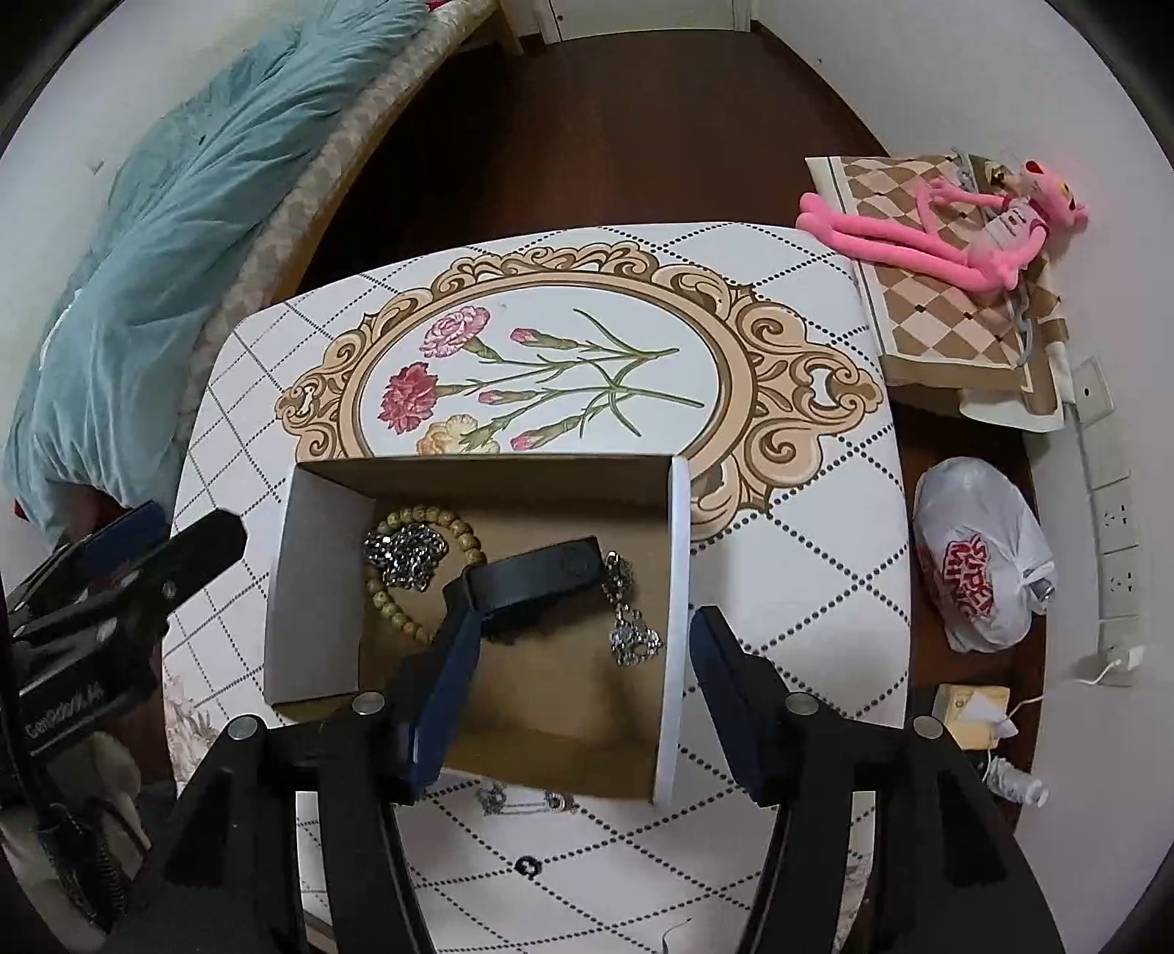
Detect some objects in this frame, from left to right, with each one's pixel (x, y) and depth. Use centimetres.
1. gold bead bracelet: [382, 599], 22.5 cm
2. open cardboard box: [552, 708], 20.1 cm
3. silver earring: [633, 641], 20.1 cm

